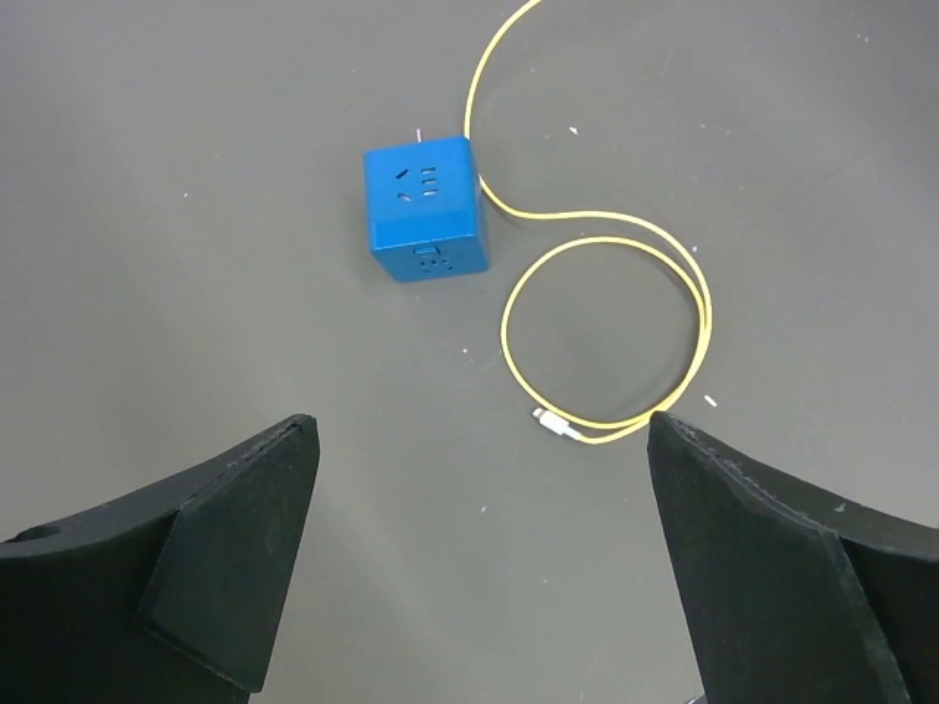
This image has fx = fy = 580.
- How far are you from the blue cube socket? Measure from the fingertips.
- 0.19 m
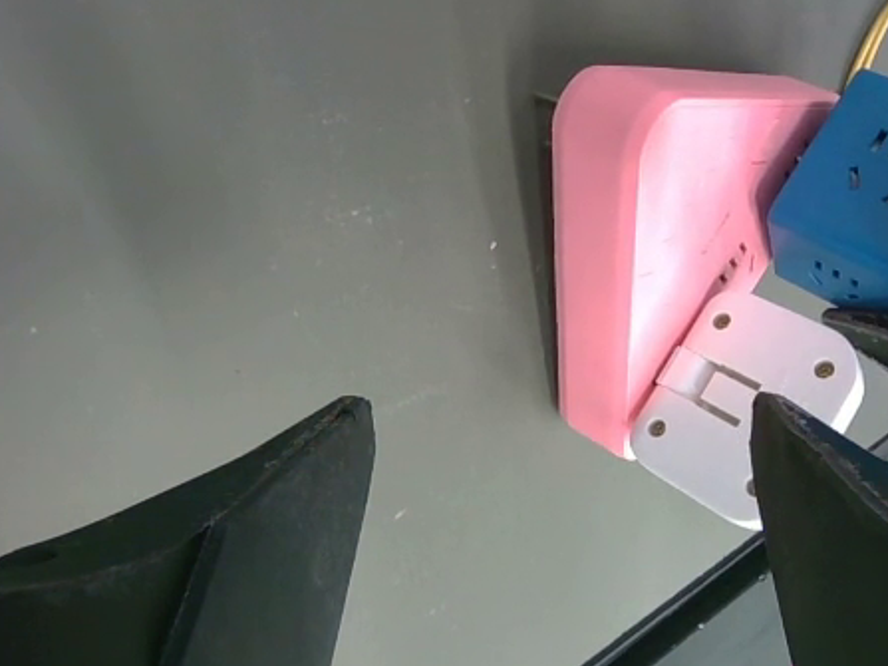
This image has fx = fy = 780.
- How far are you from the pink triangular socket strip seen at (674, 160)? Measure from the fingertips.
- 0.09 m
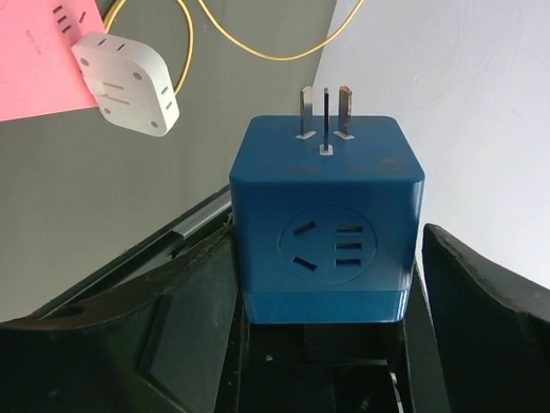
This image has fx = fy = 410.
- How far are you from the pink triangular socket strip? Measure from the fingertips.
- 0.20 m
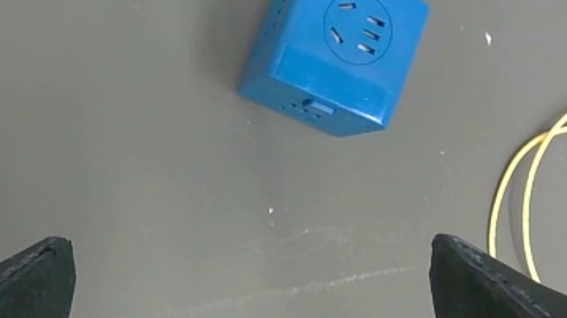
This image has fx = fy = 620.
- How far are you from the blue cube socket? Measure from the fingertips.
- 0.14 m
